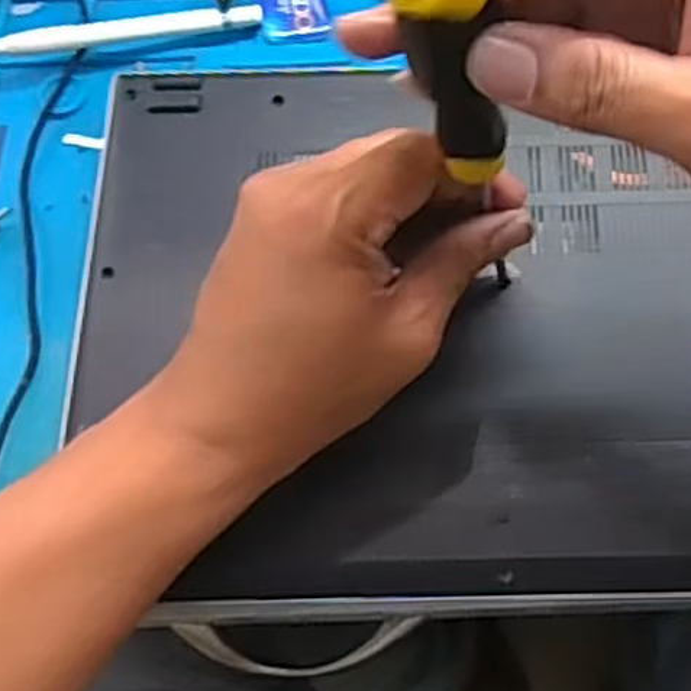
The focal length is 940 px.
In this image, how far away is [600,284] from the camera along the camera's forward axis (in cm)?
39.4

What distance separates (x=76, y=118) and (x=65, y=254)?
0.08m

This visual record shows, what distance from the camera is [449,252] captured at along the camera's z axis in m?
0.34

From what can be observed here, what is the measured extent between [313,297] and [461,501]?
124 mm

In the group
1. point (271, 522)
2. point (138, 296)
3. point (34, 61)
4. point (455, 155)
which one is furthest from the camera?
point (34, 61)

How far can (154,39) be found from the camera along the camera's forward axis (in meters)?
0.48

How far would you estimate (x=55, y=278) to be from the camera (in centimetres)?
45.2

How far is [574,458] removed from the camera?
376 millimetres

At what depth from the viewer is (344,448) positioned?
38.6 cm

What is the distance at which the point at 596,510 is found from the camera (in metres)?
0.37

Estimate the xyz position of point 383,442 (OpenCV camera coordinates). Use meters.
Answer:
(0.016, 0.038, 0.386)

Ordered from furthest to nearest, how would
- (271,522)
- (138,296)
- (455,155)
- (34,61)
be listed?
(34,61), (138,296), (271,522), (455,155)

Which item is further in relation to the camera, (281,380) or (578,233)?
(578,233)

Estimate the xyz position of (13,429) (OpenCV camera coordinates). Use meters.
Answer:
(-0.139, 0.034, 0.425)

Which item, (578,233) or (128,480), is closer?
(128,480)

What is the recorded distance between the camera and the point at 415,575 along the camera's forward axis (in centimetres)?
38.0

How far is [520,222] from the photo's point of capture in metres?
0.34

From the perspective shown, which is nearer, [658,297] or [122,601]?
[122,601]

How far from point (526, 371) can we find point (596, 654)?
76.4cm

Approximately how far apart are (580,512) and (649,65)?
211 millimetres

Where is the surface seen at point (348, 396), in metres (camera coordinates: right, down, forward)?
(0.002, 0.016, 0.322)

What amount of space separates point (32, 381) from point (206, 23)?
0.639 ft

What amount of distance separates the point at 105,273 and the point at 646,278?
237 mm
